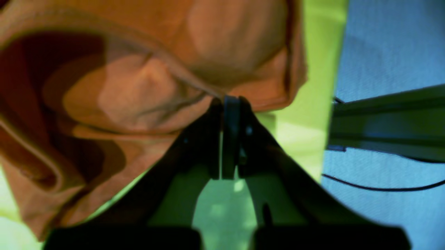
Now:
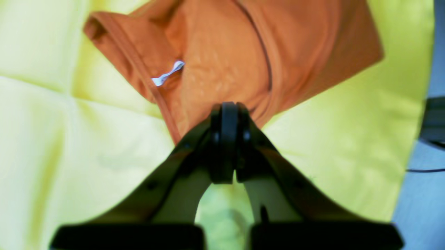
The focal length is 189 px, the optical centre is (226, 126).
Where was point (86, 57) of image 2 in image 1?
out of view
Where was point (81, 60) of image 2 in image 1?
out of view
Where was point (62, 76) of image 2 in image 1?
out of view
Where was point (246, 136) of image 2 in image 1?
on the gripper
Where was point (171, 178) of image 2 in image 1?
on the gripper
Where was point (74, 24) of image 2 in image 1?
out of view
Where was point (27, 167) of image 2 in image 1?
out of view
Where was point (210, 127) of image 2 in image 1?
on the gripper
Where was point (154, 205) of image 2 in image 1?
on the gripper
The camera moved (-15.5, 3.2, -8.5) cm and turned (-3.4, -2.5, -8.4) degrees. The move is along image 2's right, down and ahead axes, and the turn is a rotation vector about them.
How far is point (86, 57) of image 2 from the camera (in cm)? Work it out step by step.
Match in image 1: out of view, so can't triangulate
Depth by eye ≈ 19.2 cm
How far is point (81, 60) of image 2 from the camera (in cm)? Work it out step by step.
Match in image 1: out of view, so can't triangulate
Depth by eye ≈ 19.3 cm
